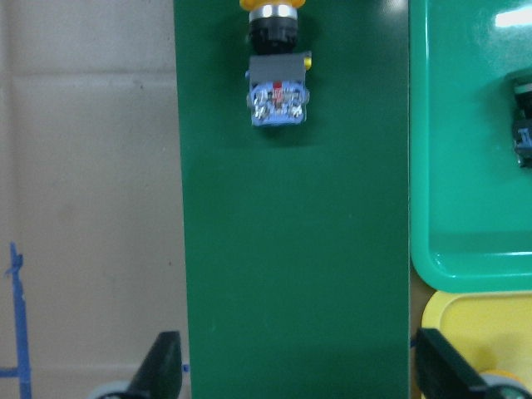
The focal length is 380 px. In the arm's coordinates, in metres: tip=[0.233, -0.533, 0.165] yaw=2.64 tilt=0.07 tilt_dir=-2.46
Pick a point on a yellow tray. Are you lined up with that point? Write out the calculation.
Yellow tray: at (488, 326)
Going straight down, the gripper lands at: (283, 283)
Offset right in the image ≈ 0.180 m
Offset up in the image ≈ -0.058 m
Image right, in the arm's axes = (cos(yaw), sin(yaw)) = (cos(2.64), sin(2.64)) = (-0.877, 0.481)
Image up, in the arm's axes = (-sin(yaw), cos(yaw)) = (-0.481, -0.877)
Move = offset right × image right + offset up × image up = 0.180 × (-0.877, 0.481) + (-0.058) × (-0.481, -0.877) = (-0.130, 0.137) m
New position = tip + move = (0.233, -0.533) + (-0.130, 0.137) = (0.103, -0.396) m
Distance to move = √((-0.130)² + 0.137²) = 0.189 m
Lined up (within 0.02 m)? 0.189 ≥ 0.02, so no
